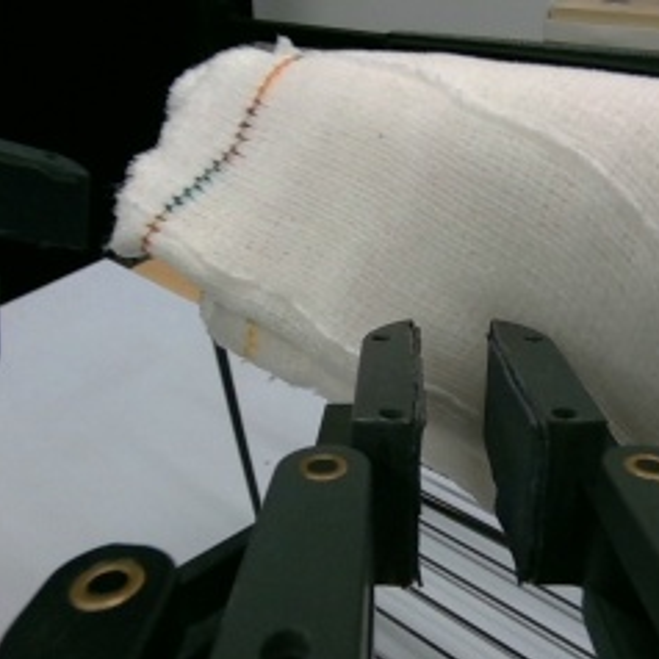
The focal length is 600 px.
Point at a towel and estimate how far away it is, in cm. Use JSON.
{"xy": [508, 209], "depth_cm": 10.8}
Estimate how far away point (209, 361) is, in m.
0.491
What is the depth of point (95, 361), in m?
0.494
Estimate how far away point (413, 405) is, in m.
0.077
